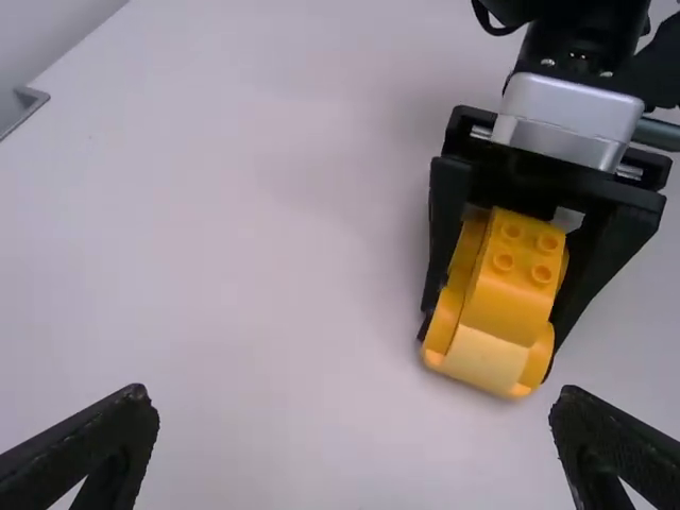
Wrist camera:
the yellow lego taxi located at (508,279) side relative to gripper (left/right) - right
